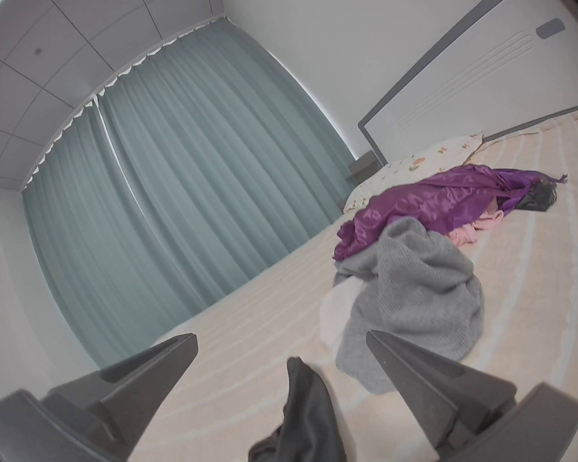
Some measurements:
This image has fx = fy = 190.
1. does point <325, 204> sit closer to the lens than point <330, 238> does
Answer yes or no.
no
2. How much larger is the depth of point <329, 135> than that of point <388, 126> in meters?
0.54
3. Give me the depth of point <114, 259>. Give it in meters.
1.20
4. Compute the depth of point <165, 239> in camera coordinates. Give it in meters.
1.27
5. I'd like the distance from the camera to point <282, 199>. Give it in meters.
1.41
